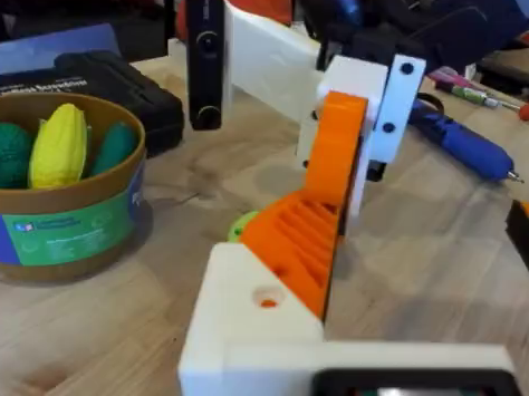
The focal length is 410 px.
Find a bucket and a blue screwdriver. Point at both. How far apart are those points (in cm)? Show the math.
Bucket: at (49, 233), depth ≈ 27.2 cm
Blue screwdriver: at (471, 148), depth ≈ 56.5 cm
Gap in the image plane ≈ 40.2 cm
Depth gap = 56.5 - 27.2 = 29.3 cm
Straight-line distance = √(gap in the image plane² + depth gap²) = √(40.2² + 29.3²) = 49.7 cm
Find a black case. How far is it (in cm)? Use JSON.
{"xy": [94, 73], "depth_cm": 46.2}
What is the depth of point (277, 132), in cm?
56.1
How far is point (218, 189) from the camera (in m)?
0.439
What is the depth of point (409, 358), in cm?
8.1
